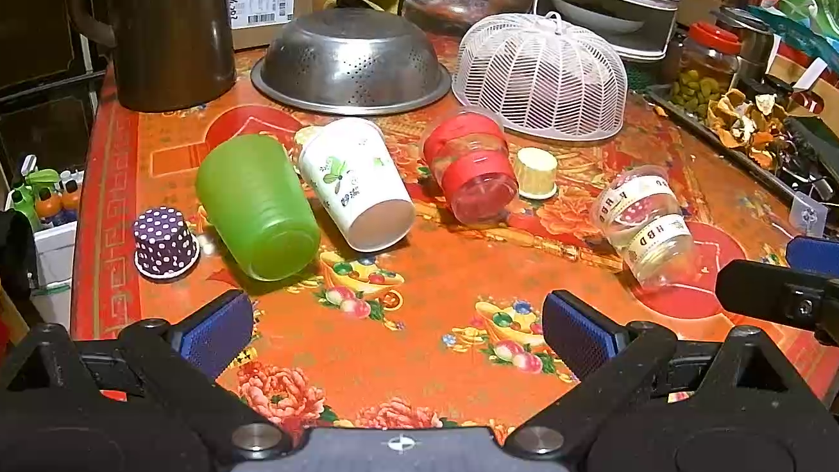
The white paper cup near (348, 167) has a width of 2.2in.
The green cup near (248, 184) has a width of 2.4in.
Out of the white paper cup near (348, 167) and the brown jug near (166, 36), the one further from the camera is the brown jug.
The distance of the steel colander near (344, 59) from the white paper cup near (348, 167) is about 9.1in.
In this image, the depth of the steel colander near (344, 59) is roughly 20.3in.
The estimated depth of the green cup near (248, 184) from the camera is 11.5in.
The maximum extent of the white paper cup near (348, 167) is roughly 3.9in.
